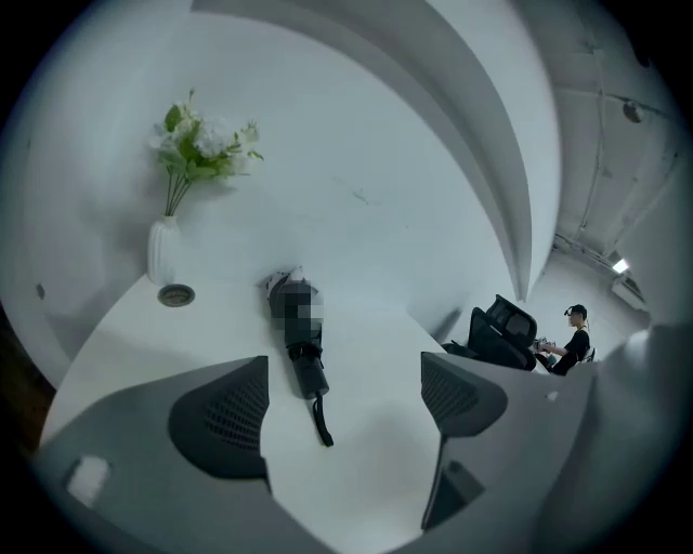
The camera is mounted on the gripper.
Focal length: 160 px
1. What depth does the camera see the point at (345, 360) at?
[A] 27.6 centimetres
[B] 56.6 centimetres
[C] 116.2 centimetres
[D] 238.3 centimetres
A
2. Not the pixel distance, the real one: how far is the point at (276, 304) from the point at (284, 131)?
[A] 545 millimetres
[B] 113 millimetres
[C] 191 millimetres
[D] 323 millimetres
D
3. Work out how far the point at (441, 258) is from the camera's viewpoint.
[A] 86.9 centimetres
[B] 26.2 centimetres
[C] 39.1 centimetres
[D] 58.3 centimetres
D
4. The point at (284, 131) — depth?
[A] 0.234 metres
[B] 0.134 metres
A
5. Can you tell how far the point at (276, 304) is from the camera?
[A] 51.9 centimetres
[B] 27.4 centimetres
B
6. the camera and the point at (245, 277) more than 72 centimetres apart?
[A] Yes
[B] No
B
